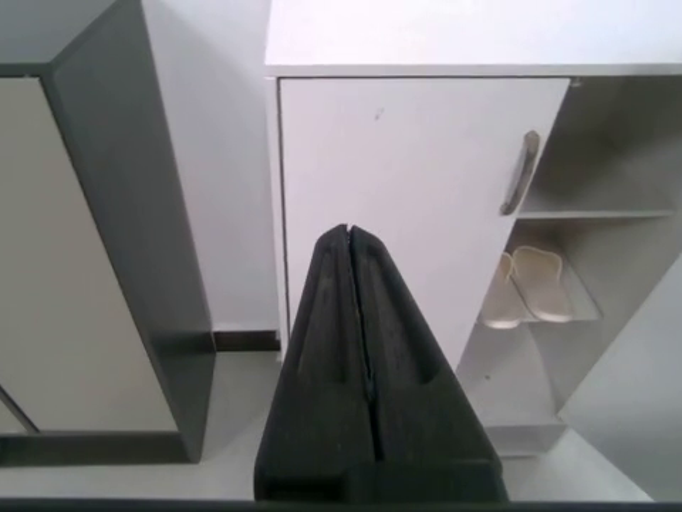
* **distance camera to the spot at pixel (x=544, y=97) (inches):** 15.9
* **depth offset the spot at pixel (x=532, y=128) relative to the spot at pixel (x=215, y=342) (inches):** -24.8
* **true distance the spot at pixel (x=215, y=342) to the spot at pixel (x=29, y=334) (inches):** 19.6
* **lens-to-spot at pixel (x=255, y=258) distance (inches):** 35.3
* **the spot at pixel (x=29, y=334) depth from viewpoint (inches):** 22.8
